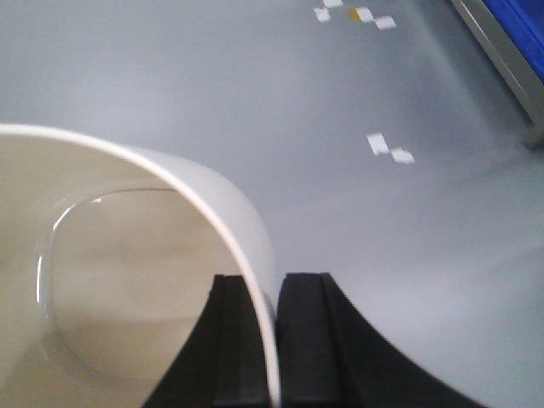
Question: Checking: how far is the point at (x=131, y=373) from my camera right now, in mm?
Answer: 164 mm

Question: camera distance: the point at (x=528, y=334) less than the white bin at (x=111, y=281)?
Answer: nope

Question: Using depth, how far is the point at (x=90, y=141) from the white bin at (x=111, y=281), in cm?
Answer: 7.6 cm

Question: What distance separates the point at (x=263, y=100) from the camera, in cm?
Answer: 137.5 cm

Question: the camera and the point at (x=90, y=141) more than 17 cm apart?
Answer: nope

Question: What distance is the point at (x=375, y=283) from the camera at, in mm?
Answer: 1120 mm

